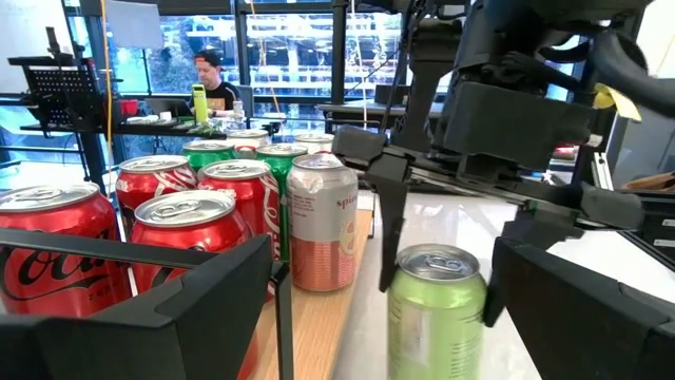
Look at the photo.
<question>Compare the depth of pixel <97, 115> and pixel <55, 211>; which is closer to the camera?</question>
<answer>pixel <55, 211></answer>
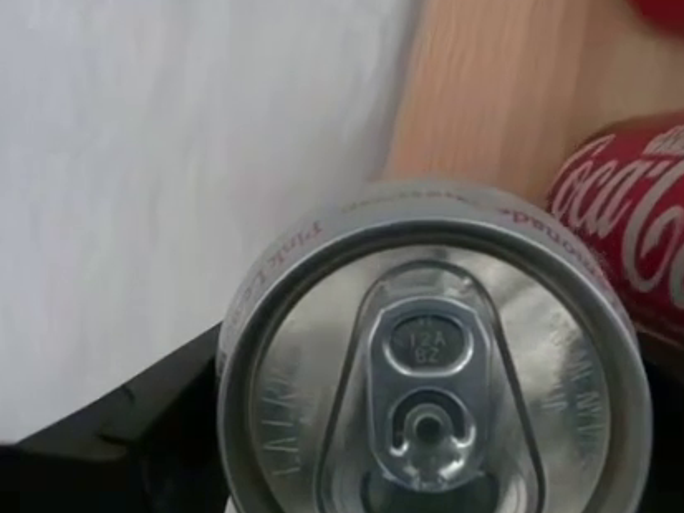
<question>Compare the depth of pixel <250, 508> and pixel <431, 47>; which is closer to the camera?</question>
<answer>pixel <250, 508></answer>
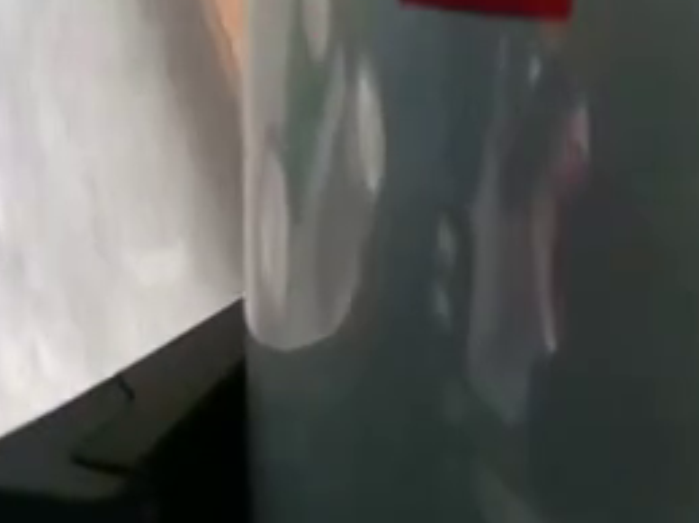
<question>Compare the depth of pixel <292, 467> and pixel <44, 12>; which is closer to the camera?</question>
<answer>pixel <292, 467></answer>
